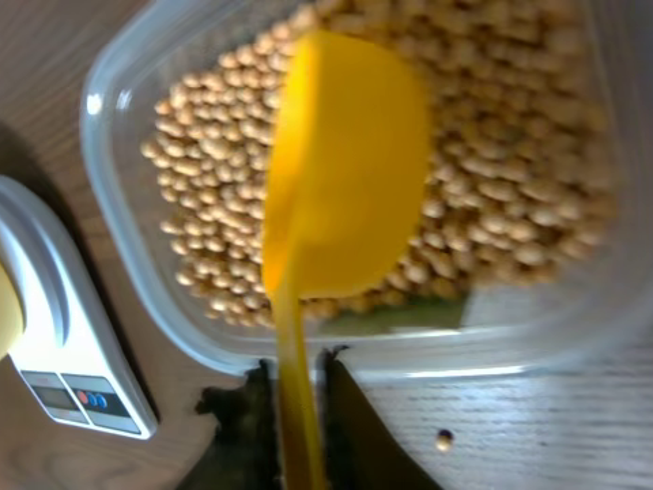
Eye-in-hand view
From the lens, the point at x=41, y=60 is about 9.7 inches away.
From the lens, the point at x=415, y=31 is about 4.6 inches away.
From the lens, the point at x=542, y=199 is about 4.5 inches away.
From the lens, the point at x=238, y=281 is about 6.3 inches away.
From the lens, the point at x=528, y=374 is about 7.2 inches away.
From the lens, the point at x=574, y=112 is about 4.1 inches away.
